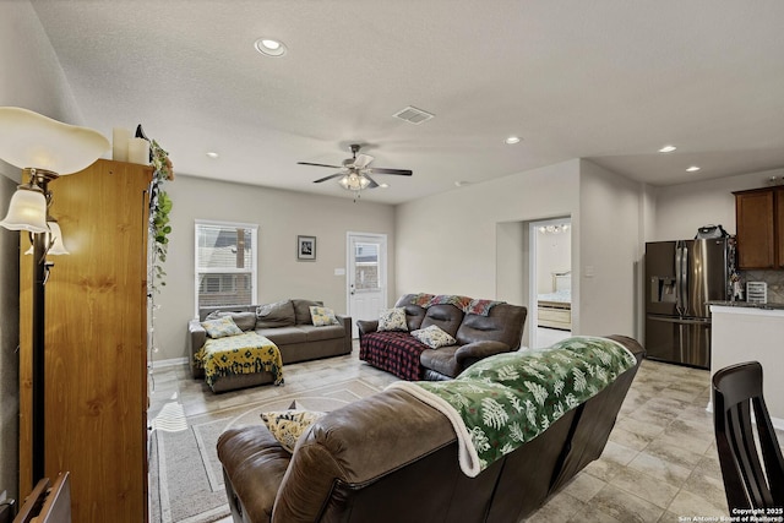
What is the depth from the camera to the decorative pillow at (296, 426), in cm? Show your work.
Opposite edges: (322, 412), (288, 452)
Real span across the view ≈ 22.2 cm
Span in pixels = √((322 - 288)² + (452 - 412)²) = 52 px
Focal length ≈ 340 px
Distance from the camera = focal length × real span / span in pixels = 340 × 22.2 / 52 = 145.2 cm
